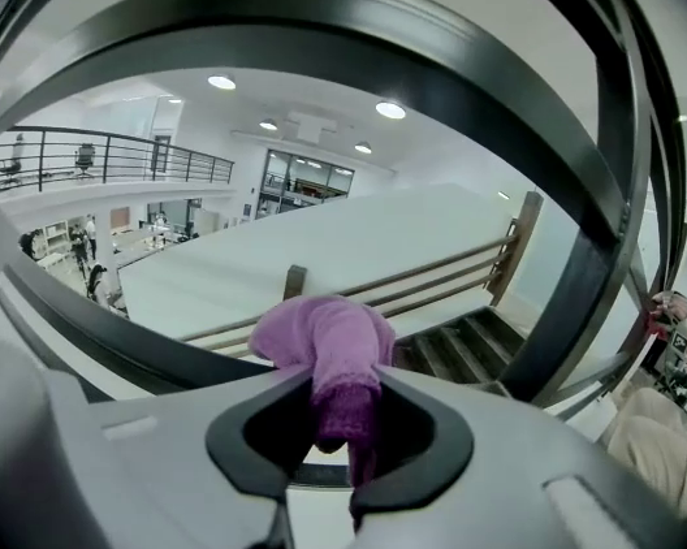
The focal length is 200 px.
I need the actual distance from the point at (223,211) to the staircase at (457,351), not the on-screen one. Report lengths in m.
8.53
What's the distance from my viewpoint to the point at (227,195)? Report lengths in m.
6.45
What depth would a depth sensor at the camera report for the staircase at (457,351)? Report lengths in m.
1.47
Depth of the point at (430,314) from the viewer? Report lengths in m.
1.76
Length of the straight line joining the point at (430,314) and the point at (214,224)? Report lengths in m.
8.31
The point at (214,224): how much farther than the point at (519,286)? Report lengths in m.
4.09
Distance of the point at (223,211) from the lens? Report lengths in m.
6.90
